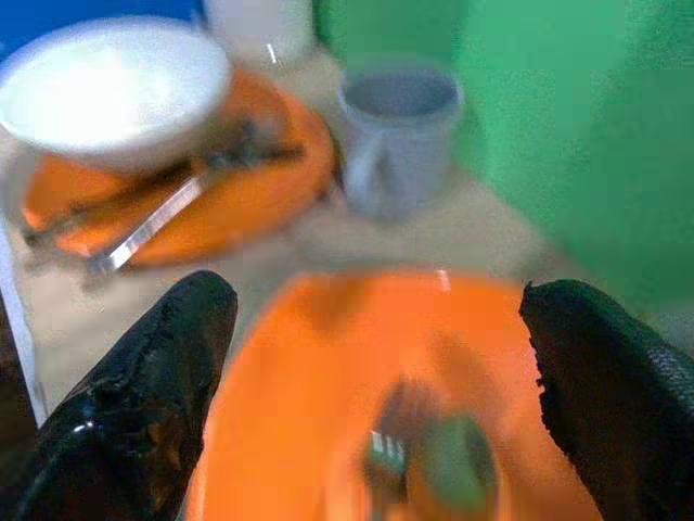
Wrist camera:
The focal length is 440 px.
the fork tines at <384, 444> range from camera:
20.2 centimetres
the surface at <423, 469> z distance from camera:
19.8 centimetres
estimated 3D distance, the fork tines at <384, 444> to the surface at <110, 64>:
32.8 centimetres
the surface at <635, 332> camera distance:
7.2 centimetres
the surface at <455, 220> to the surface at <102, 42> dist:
29.2 centimetres
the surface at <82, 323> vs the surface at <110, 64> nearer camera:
the surface at <82, 323>
